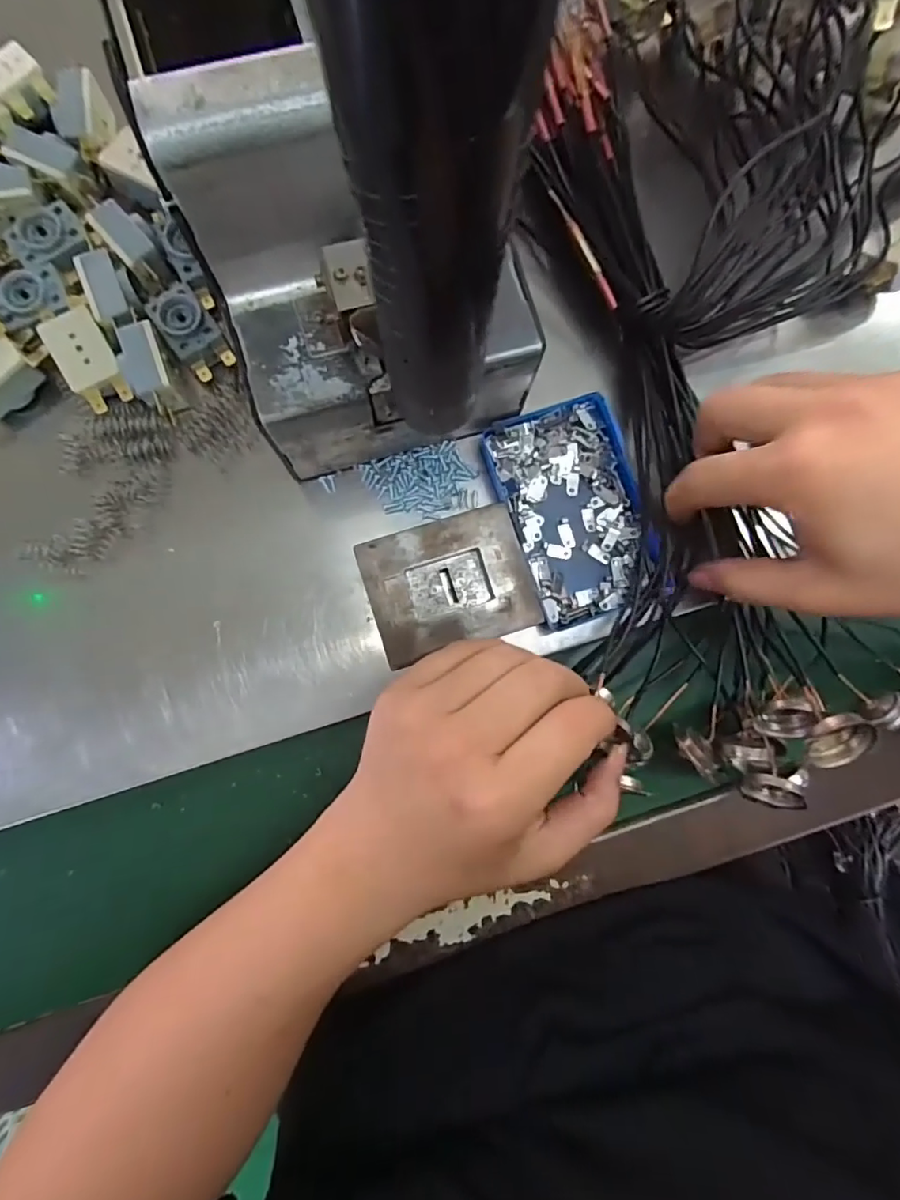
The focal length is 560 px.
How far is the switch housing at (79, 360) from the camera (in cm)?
28.4
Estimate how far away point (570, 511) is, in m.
0.294
